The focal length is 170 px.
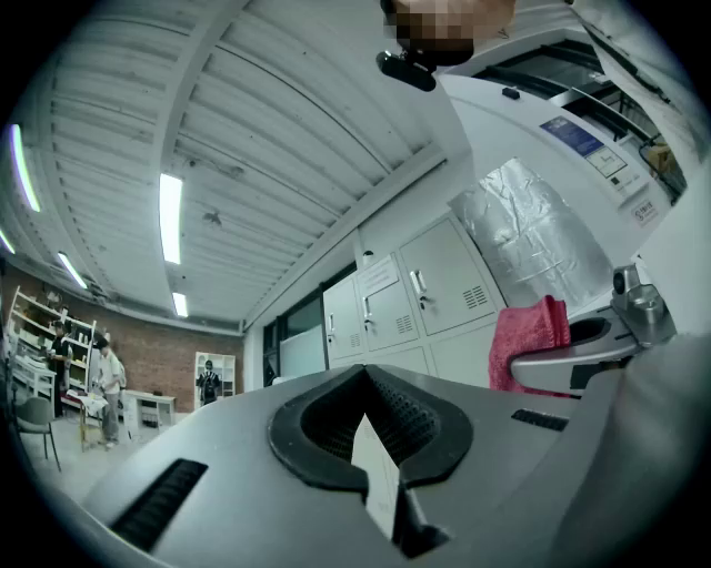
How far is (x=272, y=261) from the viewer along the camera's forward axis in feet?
7.701

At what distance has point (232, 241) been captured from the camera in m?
1.825

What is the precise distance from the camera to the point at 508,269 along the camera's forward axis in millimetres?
488

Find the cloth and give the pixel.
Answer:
(532, 338)

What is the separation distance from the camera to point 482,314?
18.64 inches

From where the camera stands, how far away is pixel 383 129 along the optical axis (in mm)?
1062

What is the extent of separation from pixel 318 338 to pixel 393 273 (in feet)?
6.486

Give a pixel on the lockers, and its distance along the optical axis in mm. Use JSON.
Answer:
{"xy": [428, 294], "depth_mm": 628}

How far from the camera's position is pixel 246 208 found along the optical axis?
147.7cm

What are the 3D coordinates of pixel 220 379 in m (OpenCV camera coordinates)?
(-3.679, 2.598, 3.301)

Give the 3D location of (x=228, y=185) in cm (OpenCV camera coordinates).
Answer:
(-123.1, -90.9, 120.5)

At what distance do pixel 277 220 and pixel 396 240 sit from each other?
132.7 centimetres

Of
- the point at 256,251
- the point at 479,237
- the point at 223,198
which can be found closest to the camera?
the point at 479,237

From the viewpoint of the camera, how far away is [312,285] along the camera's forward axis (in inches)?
102.21

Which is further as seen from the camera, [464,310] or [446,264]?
[446,264]

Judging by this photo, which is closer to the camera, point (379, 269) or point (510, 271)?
point (510, 271)

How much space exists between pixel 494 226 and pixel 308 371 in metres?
2.756

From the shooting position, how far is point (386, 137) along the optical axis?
112.1 centimetres

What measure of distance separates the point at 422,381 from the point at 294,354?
10.312 feet
